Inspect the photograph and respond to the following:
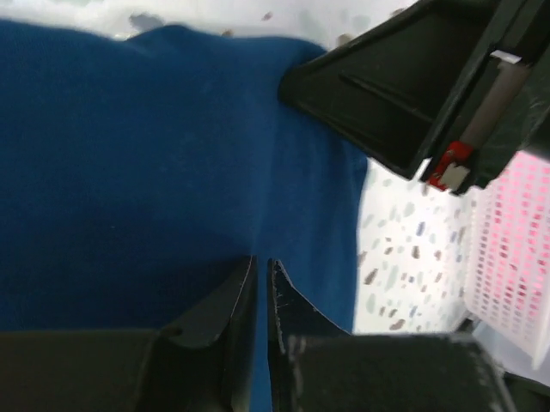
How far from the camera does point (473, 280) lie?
0.479m

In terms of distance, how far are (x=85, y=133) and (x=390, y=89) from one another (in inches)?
4.37

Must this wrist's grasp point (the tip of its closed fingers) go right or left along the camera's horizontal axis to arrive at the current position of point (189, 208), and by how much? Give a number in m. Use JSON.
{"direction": "left", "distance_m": 0.028}

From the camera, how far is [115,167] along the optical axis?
0.370 feet

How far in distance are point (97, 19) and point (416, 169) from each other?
0.133m

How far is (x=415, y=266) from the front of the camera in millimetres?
360

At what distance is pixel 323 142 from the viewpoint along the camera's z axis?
189 mm

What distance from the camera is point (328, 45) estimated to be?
0.663 feet

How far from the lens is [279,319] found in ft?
0.265

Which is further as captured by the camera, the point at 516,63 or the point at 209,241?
the point at 209,241

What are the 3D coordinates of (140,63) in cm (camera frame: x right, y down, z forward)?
(-4.8, -5.0, 11.4)

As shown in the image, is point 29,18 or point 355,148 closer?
point 29,18

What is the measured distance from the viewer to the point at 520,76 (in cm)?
10.2

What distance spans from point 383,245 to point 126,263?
0.235 metres

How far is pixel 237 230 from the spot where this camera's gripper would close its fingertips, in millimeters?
19

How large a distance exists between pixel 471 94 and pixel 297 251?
0.368 ft

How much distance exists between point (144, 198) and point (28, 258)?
0.039m

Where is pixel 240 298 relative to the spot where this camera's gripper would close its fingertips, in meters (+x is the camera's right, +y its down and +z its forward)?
(-0.003, 0.001, -0.052)

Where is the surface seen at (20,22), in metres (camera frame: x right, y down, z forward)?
(-0.076, -0.054, 0.097)

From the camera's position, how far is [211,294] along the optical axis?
98 millimetres

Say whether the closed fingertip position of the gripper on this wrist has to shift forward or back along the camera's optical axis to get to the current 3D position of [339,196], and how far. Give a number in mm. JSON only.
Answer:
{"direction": "forward", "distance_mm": 58}

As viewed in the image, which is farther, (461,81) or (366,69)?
(366,69)

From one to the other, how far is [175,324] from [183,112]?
8.1cm

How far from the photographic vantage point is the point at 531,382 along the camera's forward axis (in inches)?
15.73

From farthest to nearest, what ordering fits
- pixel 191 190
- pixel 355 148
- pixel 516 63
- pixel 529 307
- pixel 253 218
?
pixel 529 307 > pixel 355 148 > pixel 253 218 > pixel 191 190 > pixel 516 63

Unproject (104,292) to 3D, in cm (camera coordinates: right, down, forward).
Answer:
(-6.3, 3.0, 11.8)

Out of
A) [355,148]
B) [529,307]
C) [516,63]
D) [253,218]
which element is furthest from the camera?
[529,307]
